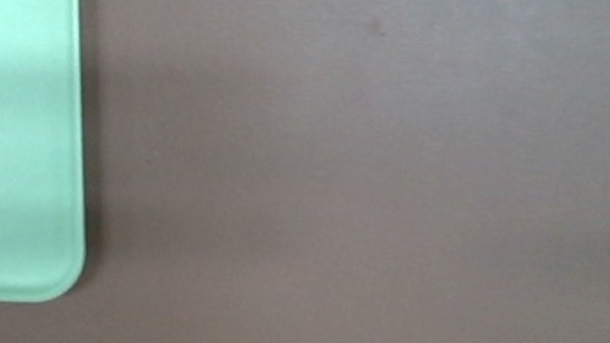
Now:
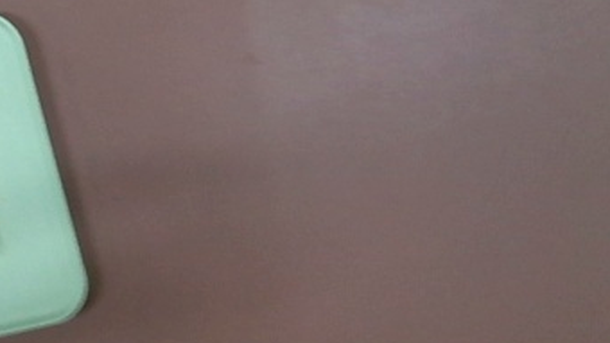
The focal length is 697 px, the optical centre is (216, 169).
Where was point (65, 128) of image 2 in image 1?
[104, 54]
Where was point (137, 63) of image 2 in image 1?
out of view
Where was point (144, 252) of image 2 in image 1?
[166, 240]
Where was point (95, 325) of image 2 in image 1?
[81, 316]
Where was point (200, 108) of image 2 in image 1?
[288, 74]
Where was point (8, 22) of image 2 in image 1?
out of view
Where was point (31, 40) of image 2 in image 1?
out of view
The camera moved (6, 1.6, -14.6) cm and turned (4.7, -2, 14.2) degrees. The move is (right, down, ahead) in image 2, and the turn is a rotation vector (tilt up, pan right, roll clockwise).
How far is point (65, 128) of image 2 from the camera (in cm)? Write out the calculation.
Match in image 1: (104, 54)
Lens distortion: small
Without the rotation = (104, 54) rotated by (-4.7, 2, -14.2) degrees = (112, 139)
Shift in x = 112 - 65 = 47 px
Pixels from centre = 112 - 216 = -104 px
Depth = (focal length * move right - pixels from centre * move ahead) / shift = (697 * 6 - (-104) * (-14.6)) / 47 = (4182 - 1518.4) / 47 = 2663.6 / 47 = 56.7 cm
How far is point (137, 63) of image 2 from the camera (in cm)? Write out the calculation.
Match in image 1: out of view, so can't triangulate
Depth: about 56.6 cm
